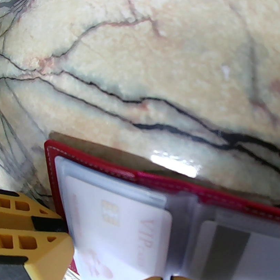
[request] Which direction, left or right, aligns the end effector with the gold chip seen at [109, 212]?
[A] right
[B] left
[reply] [B]
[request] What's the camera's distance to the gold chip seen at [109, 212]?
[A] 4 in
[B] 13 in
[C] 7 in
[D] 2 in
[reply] [A]
